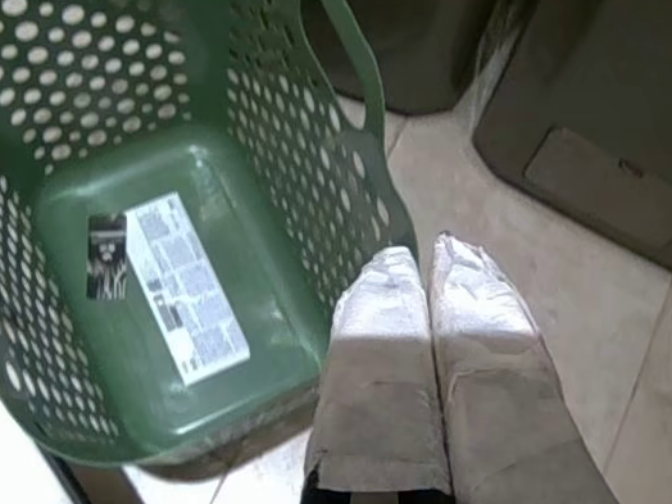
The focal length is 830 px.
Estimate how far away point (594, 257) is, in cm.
92.5
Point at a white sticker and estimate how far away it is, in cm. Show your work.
Location: (167, 258)
Endpoints: (142, 204), (219, 371)
Apparent span = √((219 - 142)² + (371 - 204)²) = 184 px
Real span ≈ 19.8 cm
Distance from the camera = focal length · real span / apparent span = 830 · 19.8 / 184 = 89.3 cm
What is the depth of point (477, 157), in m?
0.948
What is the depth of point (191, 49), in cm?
77.5
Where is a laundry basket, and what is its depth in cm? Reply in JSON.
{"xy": [116, 119], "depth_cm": 83.8}
